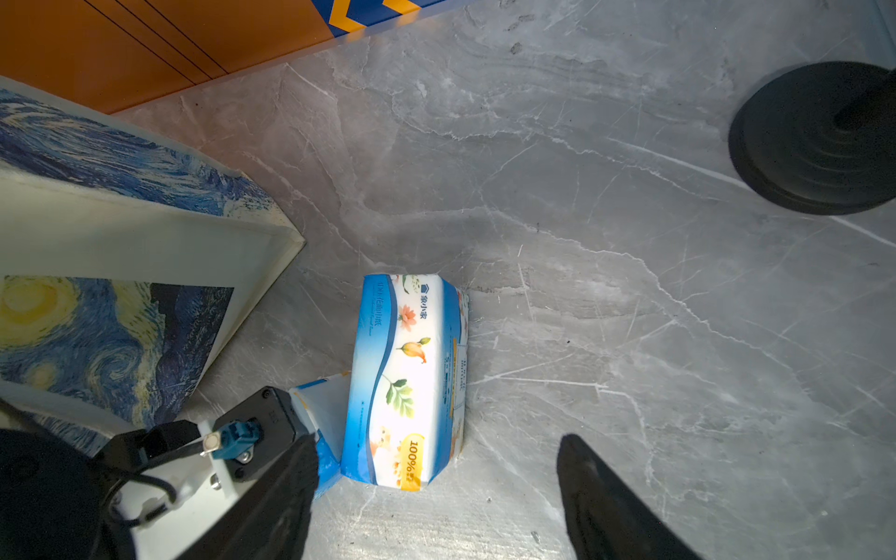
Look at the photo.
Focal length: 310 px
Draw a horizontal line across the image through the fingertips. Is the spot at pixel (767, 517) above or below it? below
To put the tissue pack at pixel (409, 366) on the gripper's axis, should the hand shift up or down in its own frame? down
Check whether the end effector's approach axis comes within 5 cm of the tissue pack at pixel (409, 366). nope
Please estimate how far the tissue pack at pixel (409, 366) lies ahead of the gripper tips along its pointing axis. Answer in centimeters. ~10.2 cm
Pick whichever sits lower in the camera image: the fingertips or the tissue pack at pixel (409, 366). the fingertips
